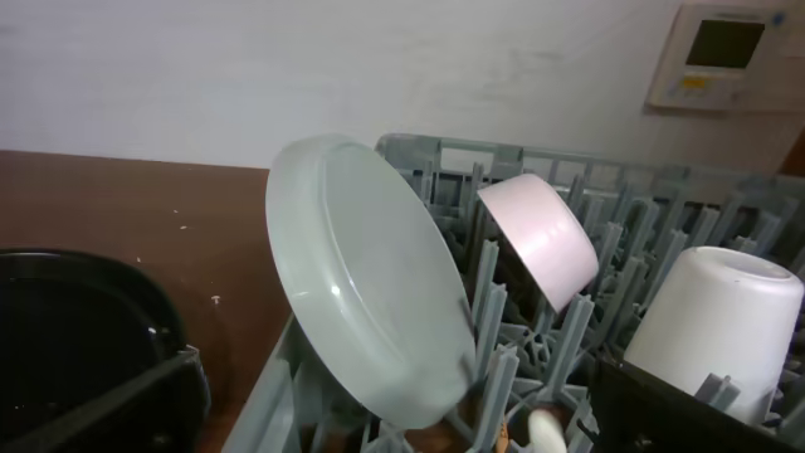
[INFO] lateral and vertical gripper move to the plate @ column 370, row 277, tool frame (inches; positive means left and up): (0.5, -1.2)
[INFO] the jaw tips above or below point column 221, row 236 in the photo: below
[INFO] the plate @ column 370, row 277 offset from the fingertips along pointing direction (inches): 3.7
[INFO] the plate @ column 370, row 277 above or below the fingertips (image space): above
